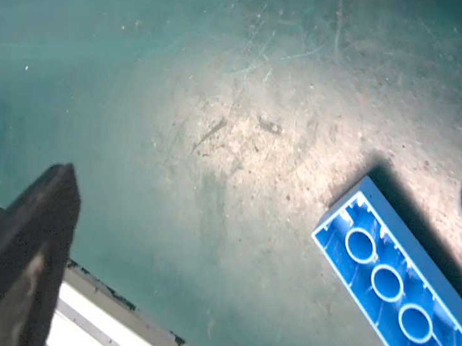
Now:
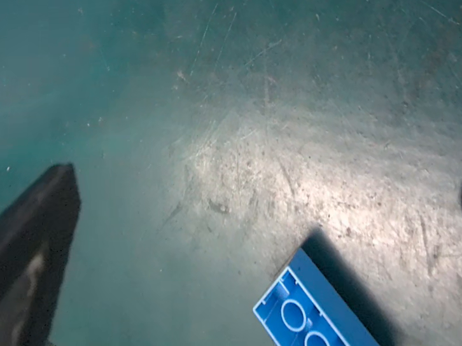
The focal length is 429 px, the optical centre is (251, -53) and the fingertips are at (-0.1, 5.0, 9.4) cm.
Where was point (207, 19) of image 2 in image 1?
out of view
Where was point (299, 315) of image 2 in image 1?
[367, 246]
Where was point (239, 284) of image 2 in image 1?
[287, 210]
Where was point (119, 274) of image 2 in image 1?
[144, 190]
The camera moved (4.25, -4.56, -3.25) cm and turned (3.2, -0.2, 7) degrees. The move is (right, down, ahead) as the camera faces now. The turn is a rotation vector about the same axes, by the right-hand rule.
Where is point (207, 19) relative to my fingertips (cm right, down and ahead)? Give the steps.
Same point in image 1: out of view, so can't triangulate
Estimated depth: about 27.7 cm
Right of the camera: about -2.9 cm
Down from the camera: about 4.3 cm
Offset = (right, down, depth) - fingertips = (-2.9, 4.3, 27.7) - (-0.1, 5.0, 9.4) = (-2.8, -0.7, 18.3) cm
Between the fingers? no
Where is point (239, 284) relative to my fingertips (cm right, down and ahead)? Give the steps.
Same point in image 1: (287, 210)
Lens distortion: small
With the camera's turn undone = (287, 210) rotated by (-3.2, 0.2, -7) degrees = (324, 237)
Shift in x = 324 - 239 = 85 px
Pixels from centre = 324 - 251 = 73 px
Depth = (focal length * move right - pixels from centre * move ahead) / shift = (429 * 4.25 - 73 * (-3.25)) / 85 = (1823.25 - (-237.25)) / 85 = 2060.5 / 85 = 24.2 cm
Right of the camera: about -0.7 cm
Down from the camera: about 17.9 cm
Offset = (right, down, depth) - fingertips = (-0.7, 17.9, 24.2) - (-0.1, 5.0, 9.4) = (-0.6, 12.9, 14.8) cm
Between the fingers? no
